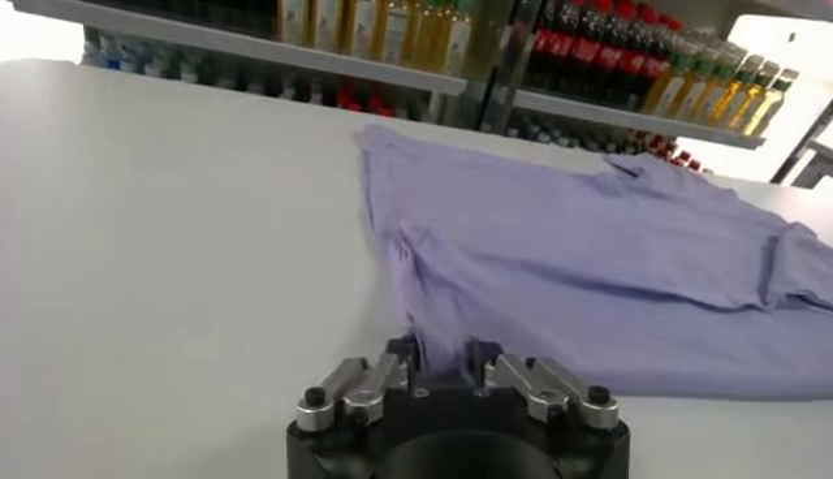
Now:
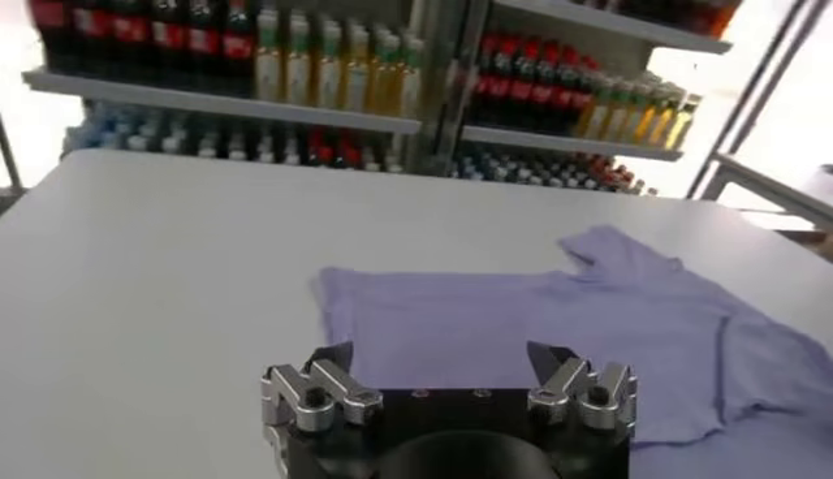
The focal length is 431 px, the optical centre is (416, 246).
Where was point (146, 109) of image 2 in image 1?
[154, 49]
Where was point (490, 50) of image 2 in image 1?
[554, 1]
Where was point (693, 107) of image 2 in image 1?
[785, 85]
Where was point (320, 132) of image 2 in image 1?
[350, 86]
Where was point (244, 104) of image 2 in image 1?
[264, 45]
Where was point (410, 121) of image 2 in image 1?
[453, 79]
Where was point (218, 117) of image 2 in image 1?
[235, 63]
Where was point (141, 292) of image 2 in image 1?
[47, 257]
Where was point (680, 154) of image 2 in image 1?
[760, 141]
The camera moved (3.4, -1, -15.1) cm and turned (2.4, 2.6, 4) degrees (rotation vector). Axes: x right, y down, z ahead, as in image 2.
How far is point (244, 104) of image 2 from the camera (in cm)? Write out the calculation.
In image 1: (264, 45)
Lens distortion: small
Without the rotation = (264, 45) rotated by (-2.4, -2.6, -4) degrees = (231, 75)
Parallax in y = 75 − 104 = -29 px
Pixels from centre = 75 − 246 = -171 px
Depth = (focal length × move down − pixels from centre × move ahead) / parallax = (431 × (-1) − (-171) × (-15.1)) / (-29) = (-431 − 2582.1) / (-29) = -3013.1 / (-29) = 103.9 cm
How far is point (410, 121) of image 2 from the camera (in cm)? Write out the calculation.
In image 1: (453, 79)
Lens distortion: small
Without the rotation = (453, 79) rotated by (-2.4, -2.6, -4) degrees = (422, 98)
Parallax in y = 98 − 121 = -23 px
Pixels from centre = 98 − 246 = -148 px
Depth = (focal length × move down − pixels from centre × move ahead) / parallax = (431 × (-1) − (-148) × (-15.1)) / (-23) = (-431 − 2234.8) / (-23) = -2665.8 / (-23) = 115.9 cm
